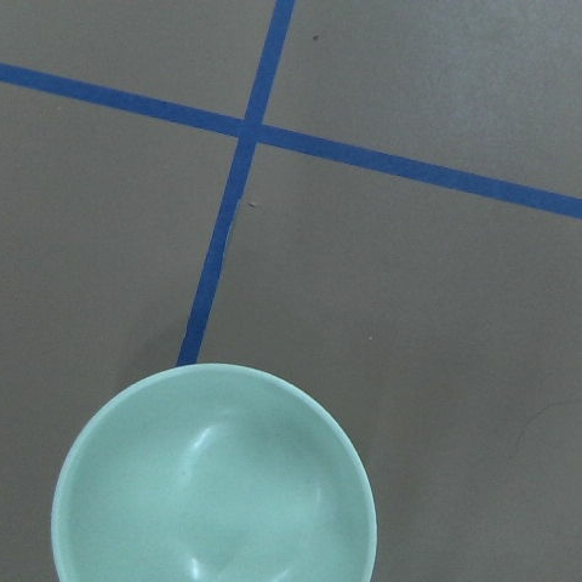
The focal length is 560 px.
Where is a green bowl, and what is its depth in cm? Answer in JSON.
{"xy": [212, 473], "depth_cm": 28.2}
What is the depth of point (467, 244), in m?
0.290
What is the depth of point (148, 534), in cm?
26.7
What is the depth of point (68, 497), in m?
0.235
